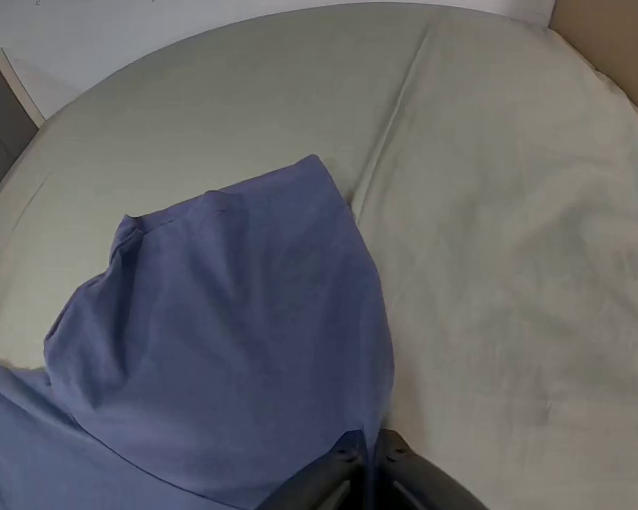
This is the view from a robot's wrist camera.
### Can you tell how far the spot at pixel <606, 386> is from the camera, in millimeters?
90 mm

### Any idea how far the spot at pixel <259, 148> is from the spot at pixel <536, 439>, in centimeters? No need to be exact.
25 cm

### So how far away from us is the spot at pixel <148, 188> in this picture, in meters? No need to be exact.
0.23 m

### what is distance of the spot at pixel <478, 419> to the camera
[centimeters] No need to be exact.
10 cm

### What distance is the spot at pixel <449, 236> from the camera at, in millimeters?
150 mm

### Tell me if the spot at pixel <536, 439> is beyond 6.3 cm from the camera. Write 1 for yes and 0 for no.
1

